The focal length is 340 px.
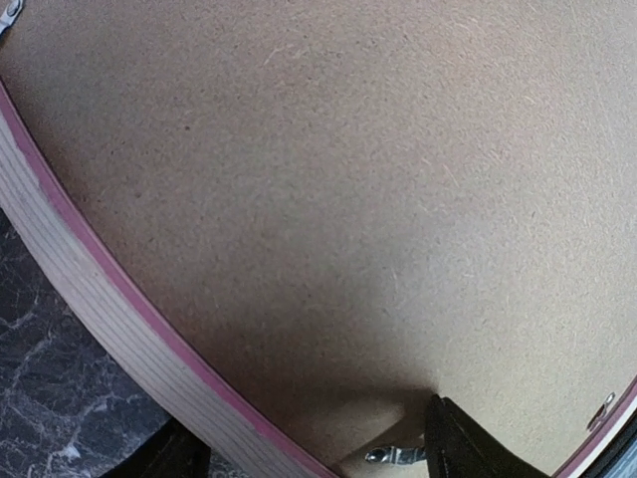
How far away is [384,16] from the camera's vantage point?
2.84 inches

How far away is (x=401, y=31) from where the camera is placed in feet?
0.242

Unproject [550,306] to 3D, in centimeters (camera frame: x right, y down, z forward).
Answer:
(8.2, 2.2, 9.4)

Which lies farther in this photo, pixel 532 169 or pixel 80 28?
pixel 532 169

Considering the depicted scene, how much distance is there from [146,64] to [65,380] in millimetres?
99

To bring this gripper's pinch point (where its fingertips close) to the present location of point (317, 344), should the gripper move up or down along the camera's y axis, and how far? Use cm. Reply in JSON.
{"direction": "up", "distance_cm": 2.7}

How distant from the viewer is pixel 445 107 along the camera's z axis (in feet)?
0.257

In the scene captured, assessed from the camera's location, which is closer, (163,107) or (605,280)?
(163,107)

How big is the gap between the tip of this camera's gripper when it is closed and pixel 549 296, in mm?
85

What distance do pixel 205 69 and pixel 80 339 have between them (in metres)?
0.085

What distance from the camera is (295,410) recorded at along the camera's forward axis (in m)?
0.087

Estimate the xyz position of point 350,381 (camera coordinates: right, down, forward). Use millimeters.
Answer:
(11, 39, 88)

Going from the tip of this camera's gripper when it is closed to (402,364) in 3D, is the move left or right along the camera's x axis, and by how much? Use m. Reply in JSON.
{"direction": "right", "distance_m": 0.023}

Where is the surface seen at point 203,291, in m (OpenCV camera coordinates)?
(-0.026, 0.012, 0.079)

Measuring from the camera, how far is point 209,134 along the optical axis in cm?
7.3

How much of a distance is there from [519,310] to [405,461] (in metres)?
0.062

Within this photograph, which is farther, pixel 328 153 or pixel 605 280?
pixel 605 280

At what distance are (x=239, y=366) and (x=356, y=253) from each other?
4.2 centimetres

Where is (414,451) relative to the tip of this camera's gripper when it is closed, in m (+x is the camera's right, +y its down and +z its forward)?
(0.032, 0.016, 0.003)

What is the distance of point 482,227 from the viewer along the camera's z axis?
85 millimetres

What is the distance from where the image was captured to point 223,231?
0.077m

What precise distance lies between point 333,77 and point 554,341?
114 mm

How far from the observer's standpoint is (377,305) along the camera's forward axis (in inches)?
3.35

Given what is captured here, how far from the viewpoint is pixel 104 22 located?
6.3cm

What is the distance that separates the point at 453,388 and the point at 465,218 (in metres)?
0.053
